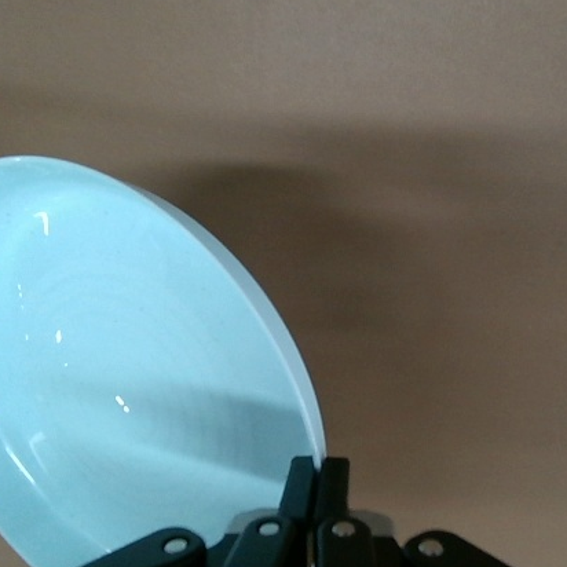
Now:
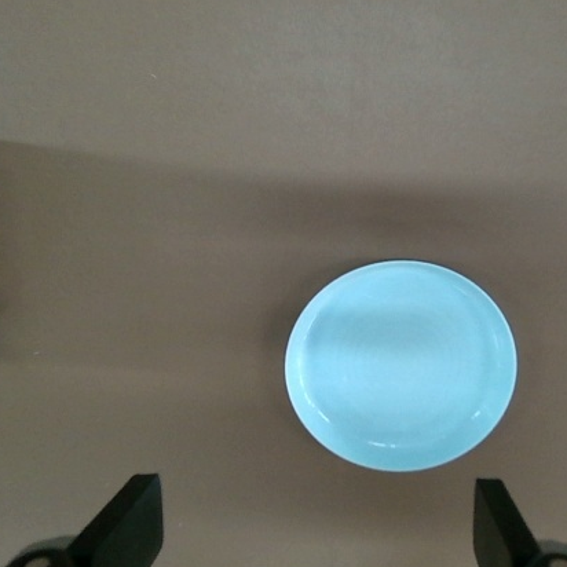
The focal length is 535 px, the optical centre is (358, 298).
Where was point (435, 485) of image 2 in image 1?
[369, 479]
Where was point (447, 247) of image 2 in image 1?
[379, 199]
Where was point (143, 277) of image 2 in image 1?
hidden
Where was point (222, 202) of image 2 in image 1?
[91, 136]
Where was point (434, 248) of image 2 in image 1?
[362, 200]
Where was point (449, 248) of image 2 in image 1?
[381, 200]
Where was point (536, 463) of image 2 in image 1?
[486, 457]
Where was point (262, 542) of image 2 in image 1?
hidden
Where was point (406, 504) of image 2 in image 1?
hidden
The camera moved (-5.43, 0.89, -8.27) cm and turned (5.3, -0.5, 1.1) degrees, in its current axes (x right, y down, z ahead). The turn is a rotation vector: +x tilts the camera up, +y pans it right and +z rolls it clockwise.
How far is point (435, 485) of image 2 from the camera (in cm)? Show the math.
Match in image 1: (369, 479)
Lens distortion: small
Without the rotation = (369, 479) rotated by (-5.3, 0.5, -1.1) degrees = (378, 536)
Parallax in x = 378 - 435 = -57 px
Pixels from centre = 378 - 358 = 20 px
Depth = (focal length × move right - pixels from centre × move ahead) / parallax = (535 × (-5.43) - 20 × (-8.27)) / (-57) = (-2905.05 - (-165.4)) / (-57) = -2739.65 / (-57) = 48.1 cm
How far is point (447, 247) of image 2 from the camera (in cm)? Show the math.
Match in image 1: (379, 199)
Lens distortion: small
Without the rotation = (379, 199) rotated by (-5.3, 0.5, -1.1) degrees = (382, 249)
Parallax in x = 382 - 447 = -65 px
Pixels from centre = 382 - 358 = 24 px
Depth = (focal length × move right - pixels from centre × move ahead) / parallax = (535 × (-5.43) - 24 × (-8.27)) / (-65) = (-2905.05 - (-198.48)) / (-65) = -2706.57 / (-65) = 41.6 cm
